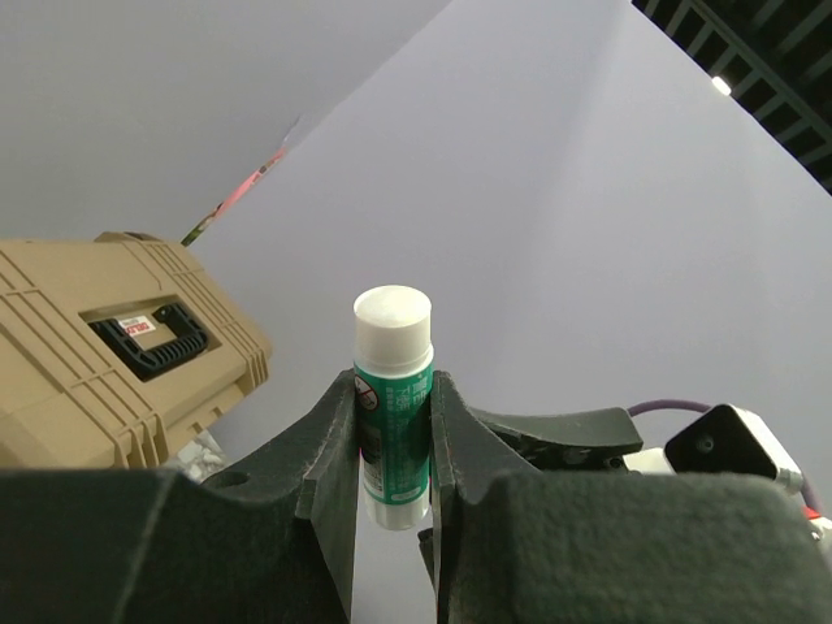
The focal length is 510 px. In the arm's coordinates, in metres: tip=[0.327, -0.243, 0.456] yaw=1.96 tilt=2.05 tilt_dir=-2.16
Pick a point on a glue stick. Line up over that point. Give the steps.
Glue stick: at (394, 350)
Spot straight below the gripper: below the picture
Offset right in the picture ≈ -0.010 m
Offset up in the picture ≈ -0.028 m, ignoring height (the point only appears above the landing spot because of the viewpoint)
Picture right, in the arm's axes = (cos(yaw), sin(yaw)) = (cos(1.96), sin(1.96)) = (-0.379, 0.925)
Picture up, in the arm's axes = (-sin(yaw), cos(yaw)) = (-0.925, -0.379)
Move = offset right * picture right + offset up * picture up = -0.010 * (-0.379, 0.925) + (-0.028) * (-0.925, -0.379) = (0.030, 0.001) m
Goal = tip + move = (0.327, -0.243) + (0.030, 0.001) = (0.357, -0.242) m
Distance to move = sqrt(0.030^2 + 0.001^2) = 0.030 m
Lined up before the move (within 0.02 m)? 0.030 >= 0.02, so no
